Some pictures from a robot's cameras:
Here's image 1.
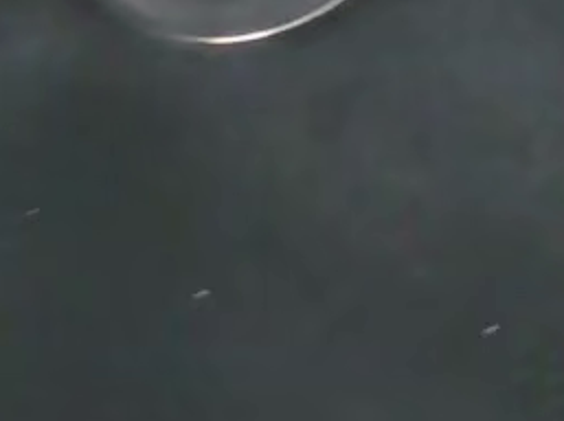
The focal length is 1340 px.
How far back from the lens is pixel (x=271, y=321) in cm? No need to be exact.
Seen from the camera, pixel (x=271, y=321) lies at a depth of 19 centimeters.
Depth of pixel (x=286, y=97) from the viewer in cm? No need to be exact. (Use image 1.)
The depth at pixel (x=286, y=97) is 21 centimeters.
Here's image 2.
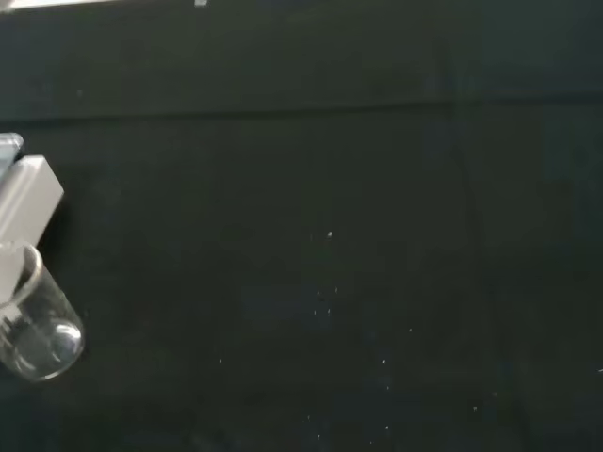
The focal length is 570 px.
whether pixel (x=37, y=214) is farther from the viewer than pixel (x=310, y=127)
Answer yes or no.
no
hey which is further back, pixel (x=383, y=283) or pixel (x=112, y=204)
When pixel (x=383, y=283) and pixel (x=112, y=204) are compared by camera distance, the farther is pixel (x=112, y=204).
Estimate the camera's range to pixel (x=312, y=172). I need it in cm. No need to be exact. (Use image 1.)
The photo places pixel (x=312, y=172) at a depth of 20 centimeters.
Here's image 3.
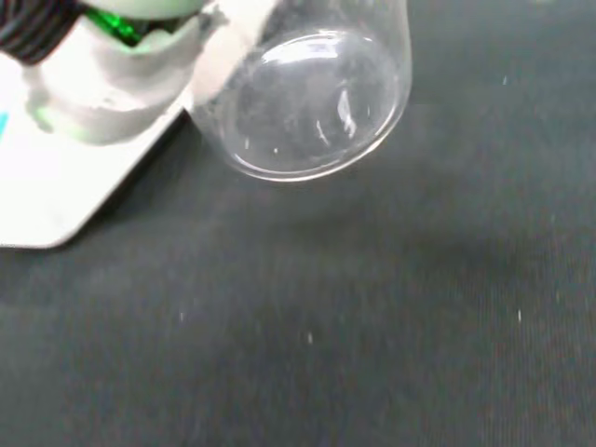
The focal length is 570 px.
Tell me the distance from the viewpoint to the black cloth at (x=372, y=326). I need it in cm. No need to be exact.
From the lens, the black cloth at (x=372, y=326) is about 12 centimeters away.
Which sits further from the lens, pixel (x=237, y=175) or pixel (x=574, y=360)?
For pixel (x=574, y=360) versus pixel (x=237, y=175), the deeper object is pixel (x=237, y=175).
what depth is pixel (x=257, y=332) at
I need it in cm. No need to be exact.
The camera's distance to pixel (x=257, y=332) comes out to 13 centimeters.
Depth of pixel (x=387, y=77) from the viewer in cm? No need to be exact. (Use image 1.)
In camera coordinates, pixel (x=387, y=77) has a depth of 21 centimeters.
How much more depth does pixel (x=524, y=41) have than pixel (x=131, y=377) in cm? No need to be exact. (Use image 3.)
The front-to-back separation from pixel (x=131, y=377) back to pixel (x=524, y=41) is 9 centimeters.
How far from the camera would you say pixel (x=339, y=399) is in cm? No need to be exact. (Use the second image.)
The camera is separated from pixel (x=339, y=399) by 42 centimeters.
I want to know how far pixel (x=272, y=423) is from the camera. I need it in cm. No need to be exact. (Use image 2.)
The distance from the camera to pixel (x=272, y=423) is 41 centimeters.
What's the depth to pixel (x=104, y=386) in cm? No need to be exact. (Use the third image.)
The camera sees pixel (x=104, y=386) at a depth of 12 centimeters.
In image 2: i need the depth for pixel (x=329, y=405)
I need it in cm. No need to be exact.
The camera's distance to pixel (x=329, y=405) comes out to 42 centimeters.
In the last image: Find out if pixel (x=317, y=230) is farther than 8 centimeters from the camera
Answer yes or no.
yes
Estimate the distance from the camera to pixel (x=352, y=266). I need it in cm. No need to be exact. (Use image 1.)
In camera coordinates, pixel (x=352, y=266) has a depth of 19 centimeters.
